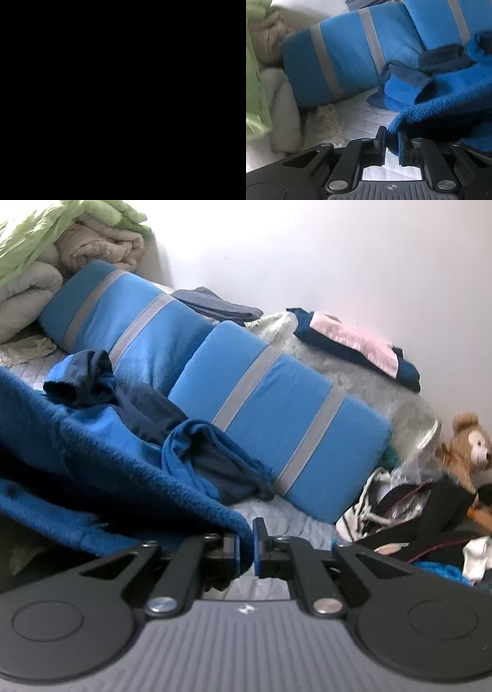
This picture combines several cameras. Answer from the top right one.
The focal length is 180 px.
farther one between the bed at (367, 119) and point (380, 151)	bed at (367, 119)
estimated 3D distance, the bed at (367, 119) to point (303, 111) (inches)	11
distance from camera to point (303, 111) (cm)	69
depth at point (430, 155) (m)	0.08
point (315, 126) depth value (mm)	625
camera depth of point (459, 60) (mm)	536
